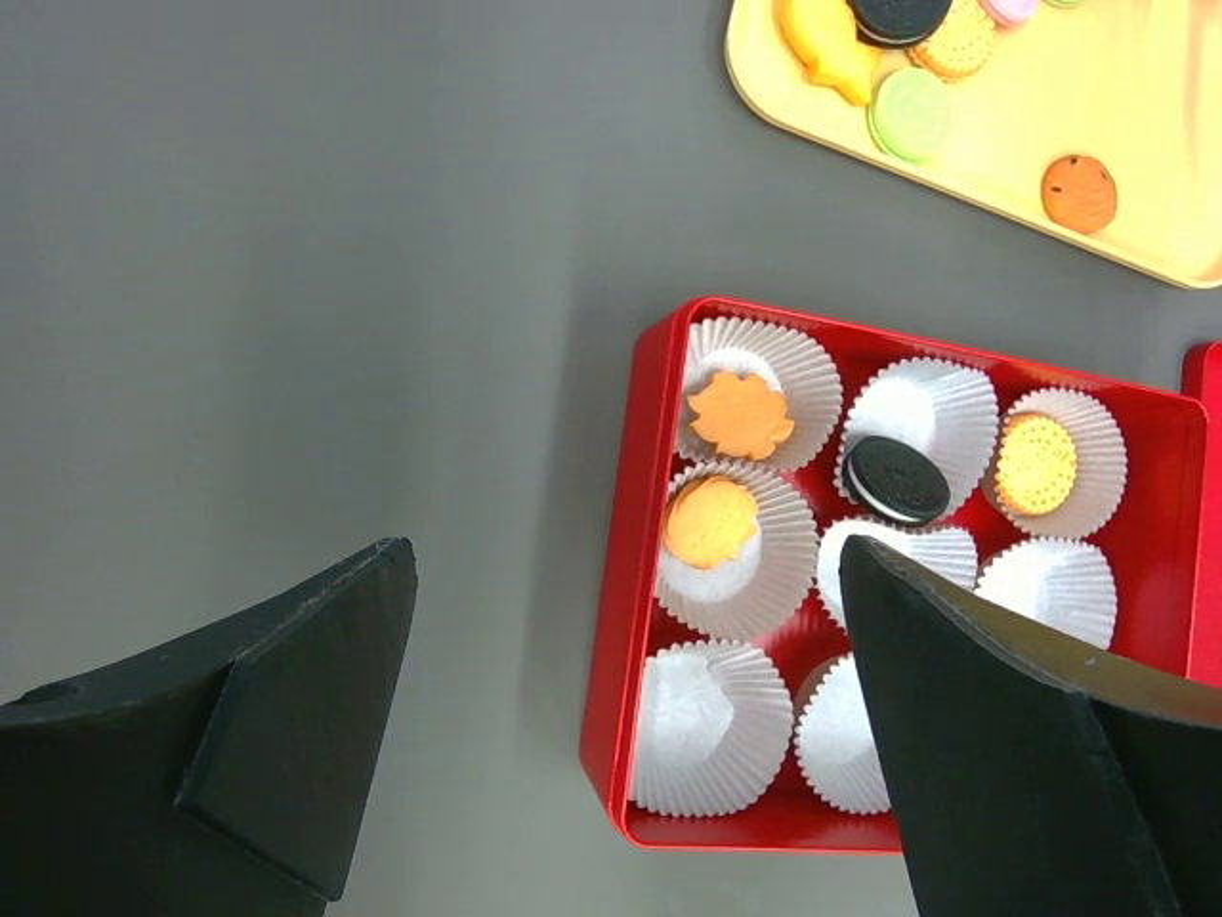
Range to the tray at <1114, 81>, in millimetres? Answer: 387mm
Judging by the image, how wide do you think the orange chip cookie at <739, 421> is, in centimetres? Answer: 3.8cm
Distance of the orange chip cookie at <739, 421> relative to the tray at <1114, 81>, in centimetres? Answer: 28.7cm
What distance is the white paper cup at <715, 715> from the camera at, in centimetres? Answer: 31.9cm
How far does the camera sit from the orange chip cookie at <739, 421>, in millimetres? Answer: 313mm
